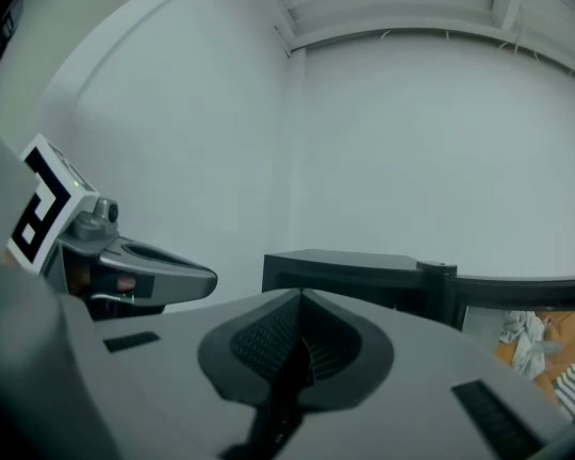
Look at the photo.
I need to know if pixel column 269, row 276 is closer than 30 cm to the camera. No.
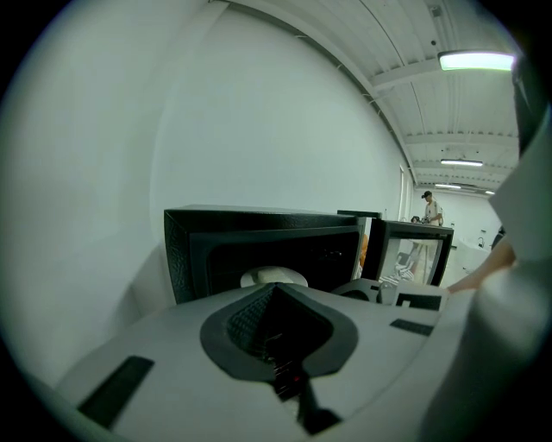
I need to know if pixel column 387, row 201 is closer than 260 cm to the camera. Yes.
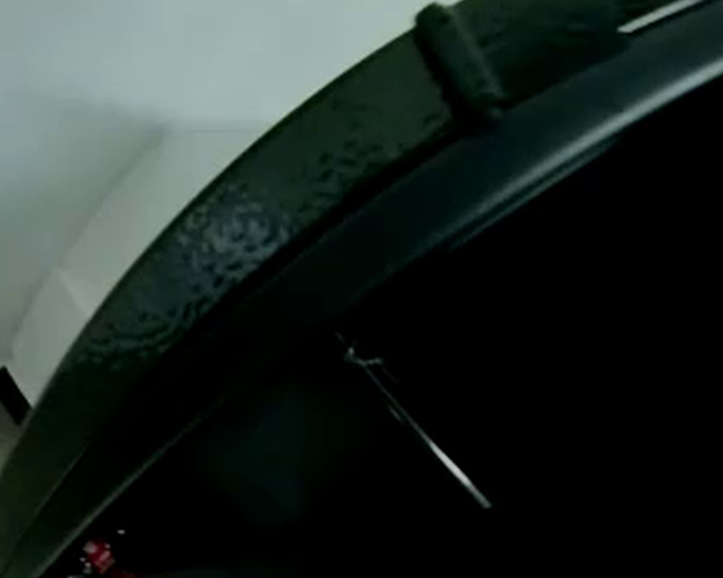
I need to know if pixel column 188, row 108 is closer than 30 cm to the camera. No.
